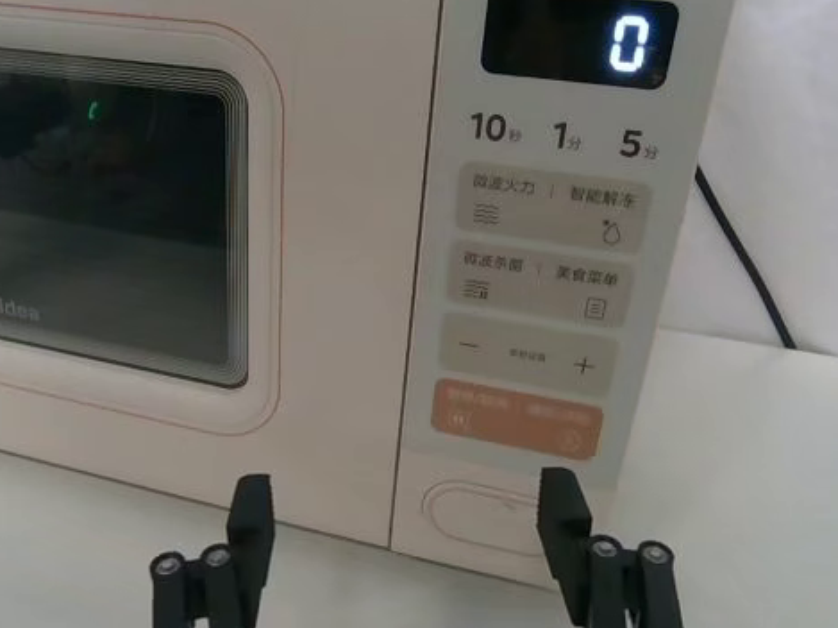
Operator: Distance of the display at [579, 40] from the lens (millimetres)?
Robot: Estimated at 199 millimetres.
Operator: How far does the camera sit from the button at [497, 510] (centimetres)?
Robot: Around 26.3 centimetres.
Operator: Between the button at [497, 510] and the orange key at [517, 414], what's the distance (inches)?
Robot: Around 1.7 inches.
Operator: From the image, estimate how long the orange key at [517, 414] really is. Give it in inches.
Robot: Approximately 2.3 inches.
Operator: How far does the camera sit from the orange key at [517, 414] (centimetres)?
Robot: Estimated at 24.6 centimetres.
